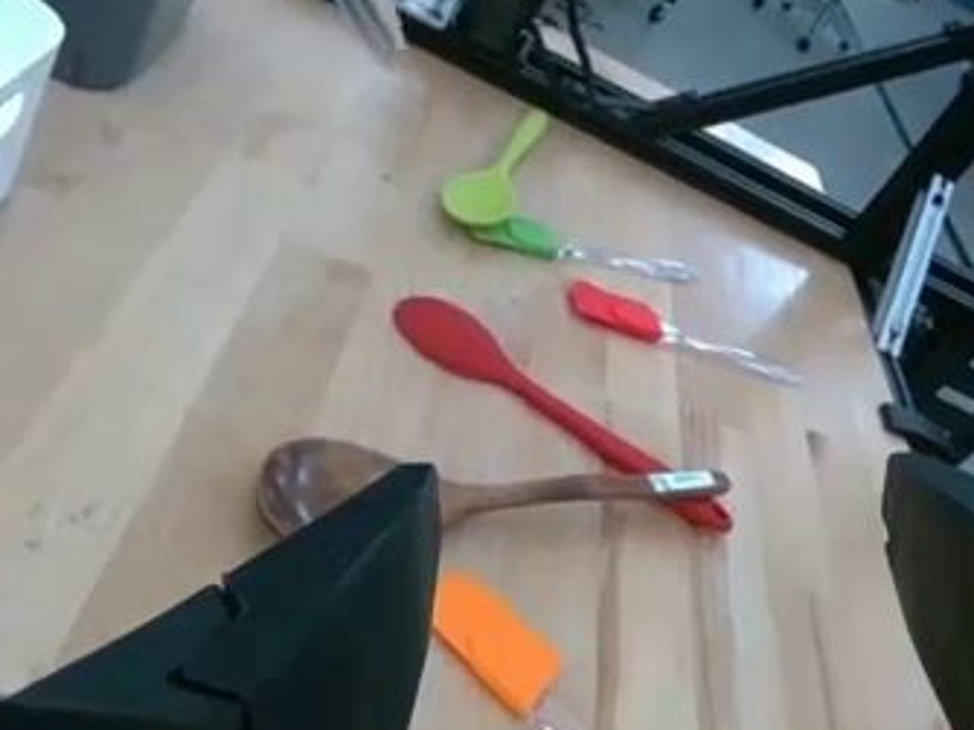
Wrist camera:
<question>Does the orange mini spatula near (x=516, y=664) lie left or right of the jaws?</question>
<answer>left</answer>
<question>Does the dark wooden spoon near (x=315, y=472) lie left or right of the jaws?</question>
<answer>left</answer>
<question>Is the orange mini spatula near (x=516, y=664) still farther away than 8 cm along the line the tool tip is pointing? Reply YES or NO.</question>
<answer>YES.</answer>
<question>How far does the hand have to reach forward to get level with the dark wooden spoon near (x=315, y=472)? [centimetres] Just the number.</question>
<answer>21</answer>
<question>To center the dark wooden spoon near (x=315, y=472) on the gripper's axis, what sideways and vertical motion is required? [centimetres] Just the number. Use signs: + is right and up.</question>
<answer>[-10, -11]</answer>
